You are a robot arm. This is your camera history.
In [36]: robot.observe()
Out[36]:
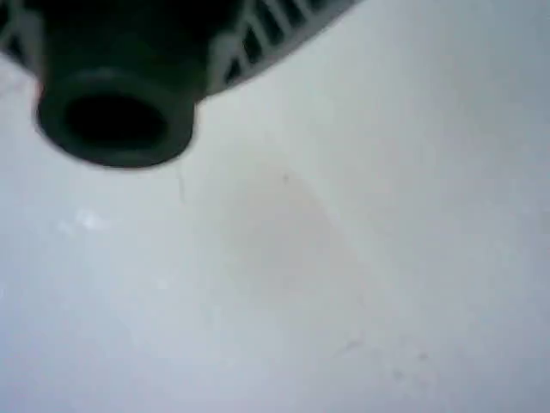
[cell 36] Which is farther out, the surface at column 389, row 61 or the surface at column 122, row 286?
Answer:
the surface at column 122, row 286
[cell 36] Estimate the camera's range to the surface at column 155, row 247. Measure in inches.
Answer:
9.7 inches
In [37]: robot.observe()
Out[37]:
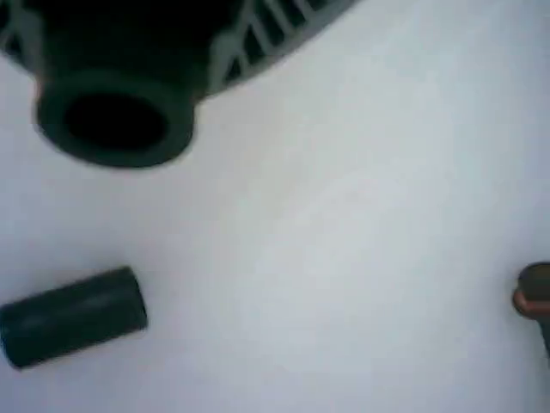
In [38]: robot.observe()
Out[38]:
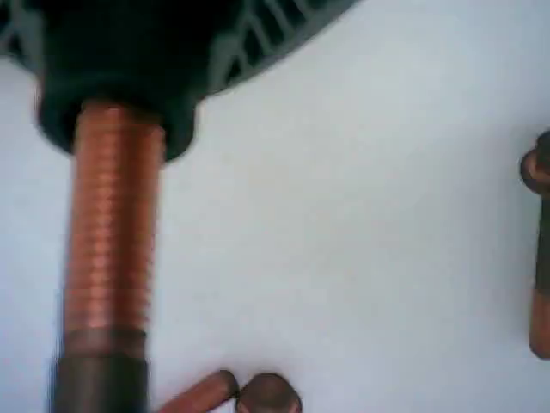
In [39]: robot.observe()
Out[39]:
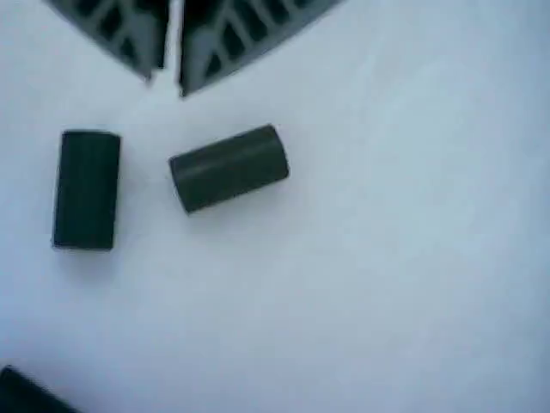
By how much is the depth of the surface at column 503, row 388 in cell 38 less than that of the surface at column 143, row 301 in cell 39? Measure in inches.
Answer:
4.0 inches
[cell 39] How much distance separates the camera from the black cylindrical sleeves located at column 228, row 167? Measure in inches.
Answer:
9.6 inches
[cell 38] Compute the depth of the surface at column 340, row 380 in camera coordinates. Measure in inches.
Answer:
7.1 inches
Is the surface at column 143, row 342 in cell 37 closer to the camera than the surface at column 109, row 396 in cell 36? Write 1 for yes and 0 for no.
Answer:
1
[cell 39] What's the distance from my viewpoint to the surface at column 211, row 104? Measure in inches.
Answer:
11.4 inches
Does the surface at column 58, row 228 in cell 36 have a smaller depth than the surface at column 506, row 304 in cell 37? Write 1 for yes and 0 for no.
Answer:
0
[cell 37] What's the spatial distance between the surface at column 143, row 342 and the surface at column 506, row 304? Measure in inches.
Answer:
8.3 inches
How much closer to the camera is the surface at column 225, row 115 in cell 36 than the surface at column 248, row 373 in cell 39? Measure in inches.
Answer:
2.1 inches
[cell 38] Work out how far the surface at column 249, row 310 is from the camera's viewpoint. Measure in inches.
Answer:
7.7 inches
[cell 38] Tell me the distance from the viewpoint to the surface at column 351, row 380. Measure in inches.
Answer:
7.1 inches
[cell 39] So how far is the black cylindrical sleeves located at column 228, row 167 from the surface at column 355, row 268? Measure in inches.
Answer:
4.8 inches
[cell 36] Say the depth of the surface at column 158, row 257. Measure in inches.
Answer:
9.8 inches
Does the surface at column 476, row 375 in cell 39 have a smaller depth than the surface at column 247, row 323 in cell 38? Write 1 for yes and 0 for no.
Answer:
0
